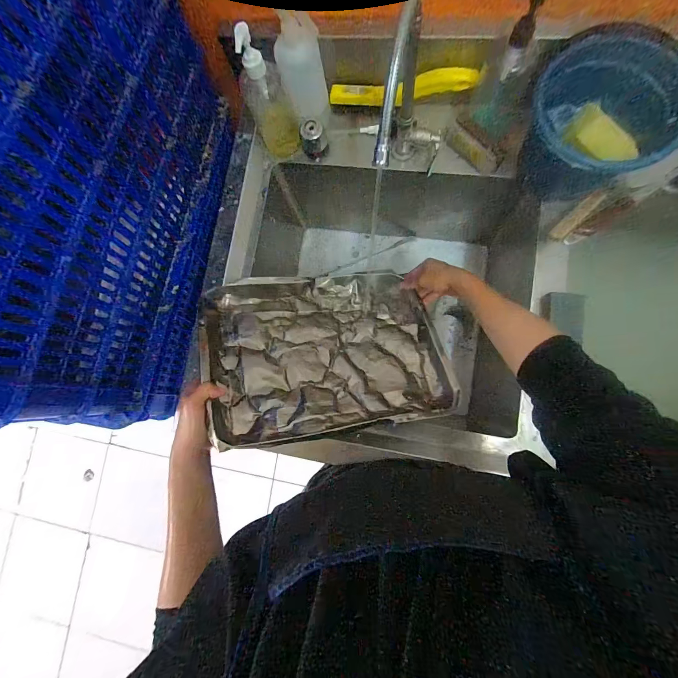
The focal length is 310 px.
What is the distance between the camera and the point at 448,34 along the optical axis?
493 mm

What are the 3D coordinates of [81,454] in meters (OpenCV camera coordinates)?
(-1.217, 0.544, 1.477)

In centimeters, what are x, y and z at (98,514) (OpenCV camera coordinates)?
(-117.9, 86.1, 153.2)

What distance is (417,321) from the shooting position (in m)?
0.577

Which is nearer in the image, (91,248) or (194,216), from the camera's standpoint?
(91,248)

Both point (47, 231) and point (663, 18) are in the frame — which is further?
point (663, 18)

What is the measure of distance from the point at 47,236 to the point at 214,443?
0.273 meters

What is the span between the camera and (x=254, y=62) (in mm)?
464

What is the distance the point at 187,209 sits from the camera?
512 millimetres

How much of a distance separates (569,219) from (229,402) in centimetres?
60.1

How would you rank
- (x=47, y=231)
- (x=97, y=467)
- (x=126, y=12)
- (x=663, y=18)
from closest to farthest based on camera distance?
(x=47, y=231) → (x=126, y=12) → (x=663, y=18) → (x=97, y=467)

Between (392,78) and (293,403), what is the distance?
40.9 centimetres

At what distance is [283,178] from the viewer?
66.4cm

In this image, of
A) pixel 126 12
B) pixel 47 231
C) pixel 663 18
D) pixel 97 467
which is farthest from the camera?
pixel 97 467

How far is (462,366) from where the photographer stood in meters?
0.787

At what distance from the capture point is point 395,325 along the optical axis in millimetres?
581

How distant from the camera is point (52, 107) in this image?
286 millimetres

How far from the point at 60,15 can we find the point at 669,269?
43.98 inches

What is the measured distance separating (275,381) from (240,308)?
148 mm

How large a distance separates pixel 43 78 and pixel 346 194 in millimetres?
590

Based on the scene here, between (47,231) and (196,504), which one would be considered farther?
(196,504)

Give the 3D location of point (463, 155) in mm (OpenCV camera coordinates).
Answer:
(221, -327, 556)

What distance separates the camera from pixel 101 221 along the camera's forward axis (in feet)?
1.185
